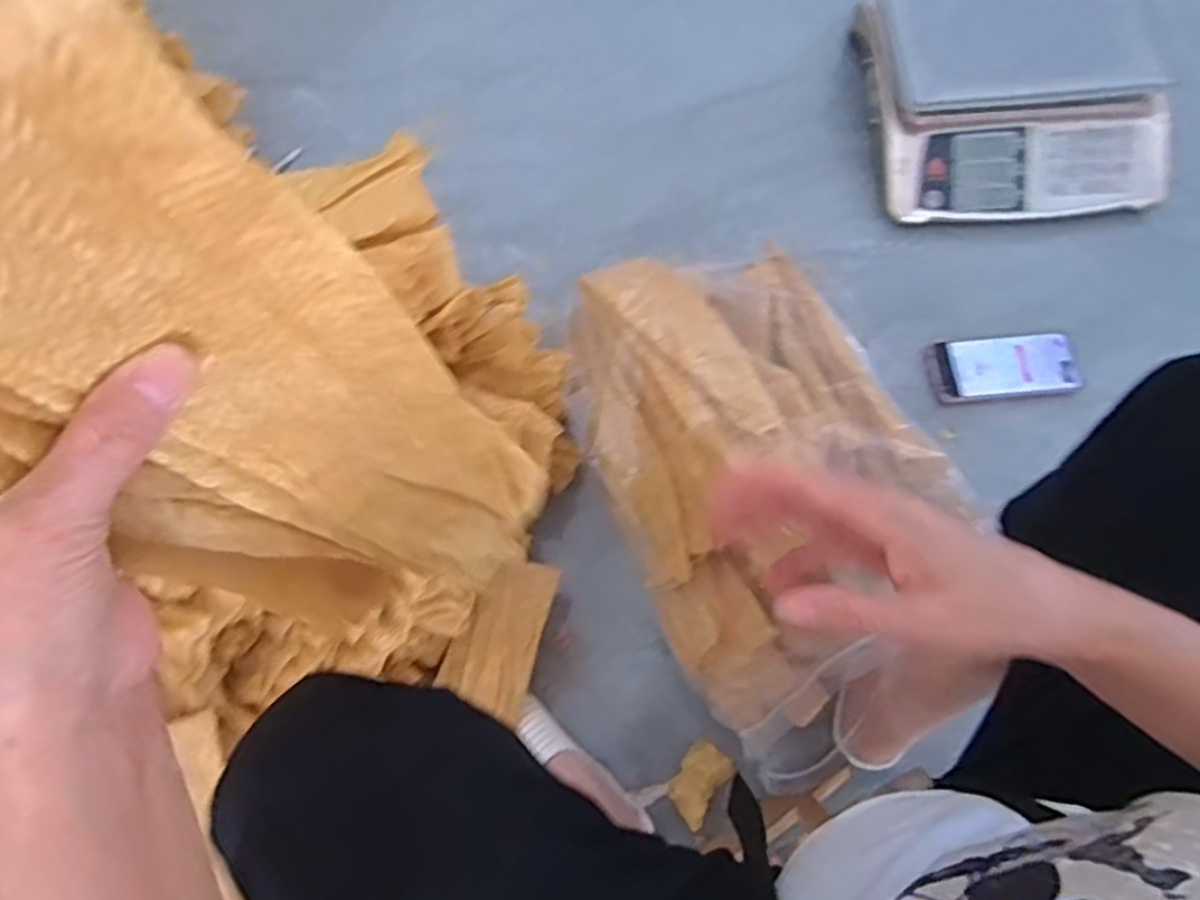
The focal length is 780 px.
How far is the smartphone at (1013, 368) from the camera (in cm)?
89.2
